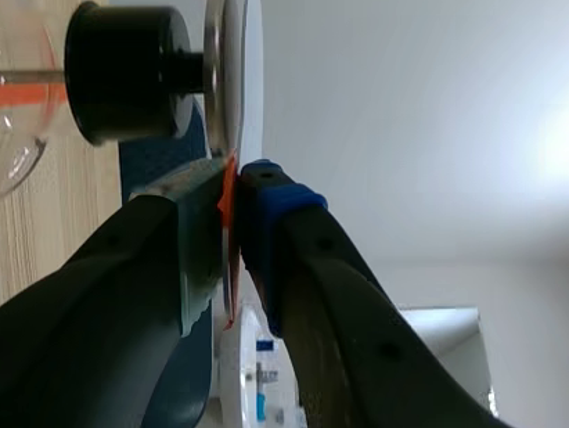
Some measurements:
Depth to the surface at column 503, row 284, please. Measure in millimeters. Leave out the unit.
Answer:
2932
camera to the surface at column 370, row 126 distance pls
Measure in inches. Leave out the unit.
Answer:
72.5
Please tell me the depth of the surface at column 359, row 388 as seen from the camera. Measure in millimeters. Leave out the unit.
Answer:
61
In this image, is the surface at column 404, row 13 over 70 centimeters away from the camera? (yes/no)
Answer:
Yes
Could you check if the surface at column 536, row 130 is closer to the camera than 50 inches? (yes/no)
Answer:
No
